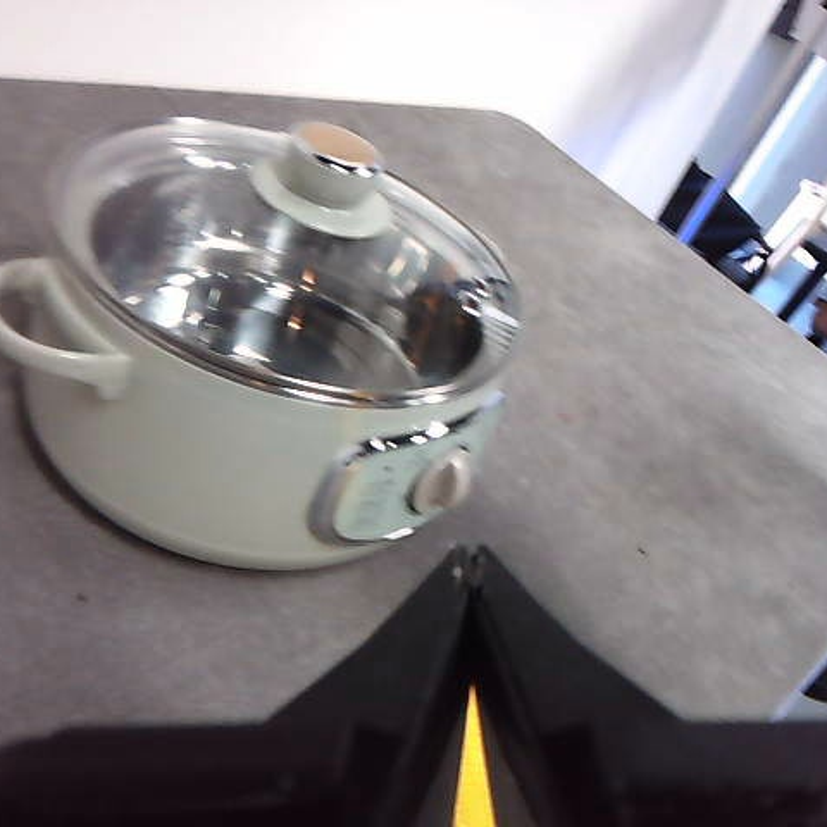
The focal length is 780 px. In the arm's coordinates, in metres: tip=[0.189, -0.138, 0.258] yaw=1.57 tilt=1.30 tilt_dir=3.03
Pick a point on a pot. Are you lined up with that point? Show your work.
Pot: at (166, 450)
Where the gripper would land if lowered vertically: below the picture
Gap right in the picture ≈ -0.080 m
Gap up in the picture ≈ 0.181 m
Picture right, in the arm's axes = (cos(yaw), sin(yaw)) = (cos(1.57), sin(1.57)) = (0.001, 1.000)
Picture up, in the arm's axes = (-sin(yaw), cos(yaw)) = (-1.000, 0.001)
Move = gap right × picture right + gap up × picture up = -0.080 × (0.001, 1.000) + 0.181 × (-1.000, 0.001) = (-0.181, -0.080) m
Goal = tip + move = (0.189, -0.138) + (-0.181, -0.080) = (0.008, -0.218) m
Length of the move = √((-0.181)² + (-0.080)²) = 0.198 m
Lined up (within 0.02 m)? 0.198 ≥ 0.02, so no
